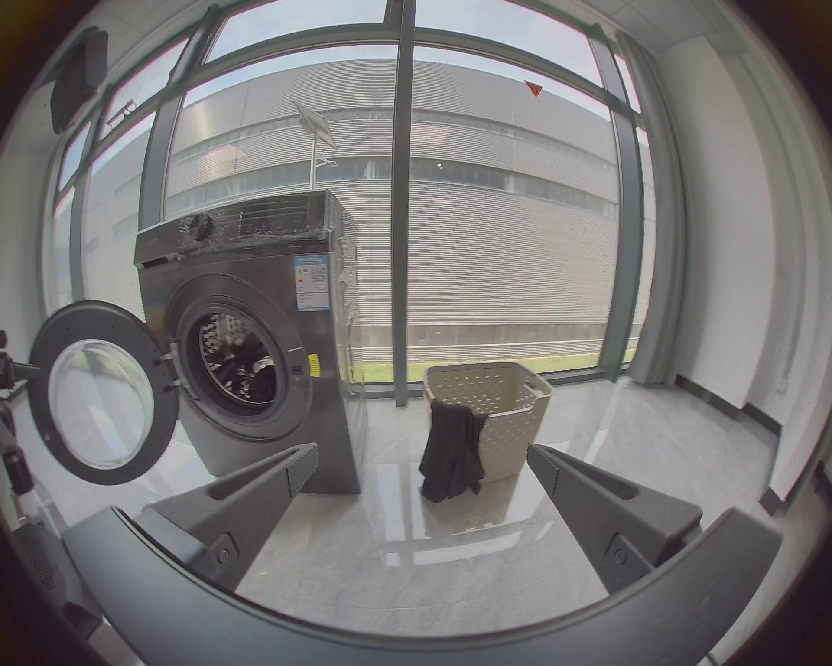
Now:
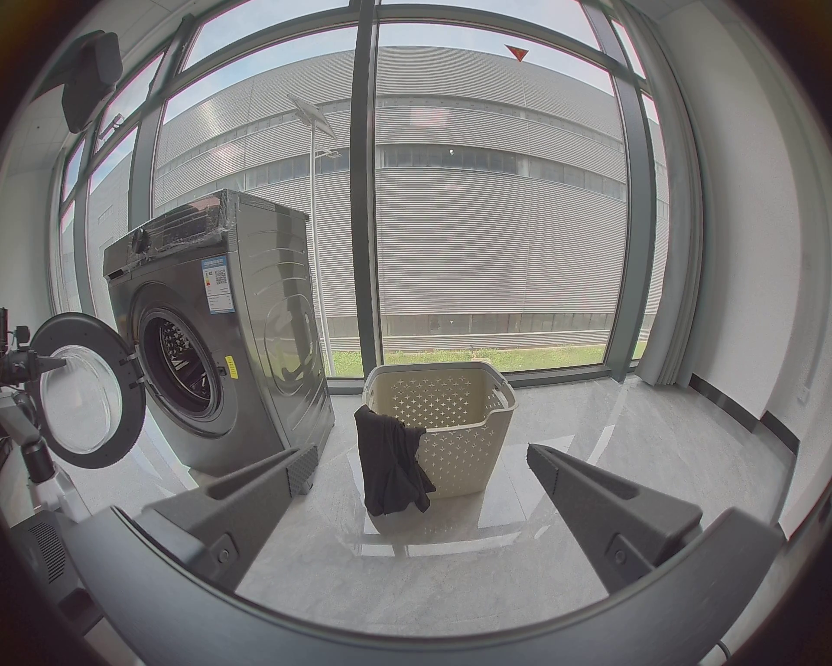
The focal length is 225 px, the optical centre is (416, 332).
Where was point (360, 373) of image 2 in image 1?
[388, 378]
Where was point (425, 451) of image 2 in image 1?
[483, 436]
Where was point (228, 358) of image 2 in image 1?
[311, 356]
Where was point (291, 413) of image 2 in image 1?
[352, 414]
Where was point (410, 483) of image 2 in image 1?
[475, 465]
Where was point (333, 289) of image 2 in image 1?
[365, 297]
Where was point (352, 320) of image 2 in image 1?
[381, 327]
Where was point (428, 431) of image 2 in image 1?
[490, 416]
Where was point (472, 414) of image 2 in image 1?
[502, 408]
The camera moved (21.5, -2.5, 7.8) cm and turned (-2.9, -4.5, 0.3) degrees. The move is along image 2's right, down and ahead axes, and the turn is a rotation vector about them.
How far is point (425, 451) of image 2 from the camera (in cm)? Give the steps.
In image 1: (483, 436)
Lens distortion: too large to triangulate
Estimated depth ≈ 49.7 cm
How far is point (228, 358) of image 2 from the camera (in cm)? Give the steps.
In image 1: (311, 356)
Lens distortion: too large to triangulate
Estimated depth ≈ 39.6 cm
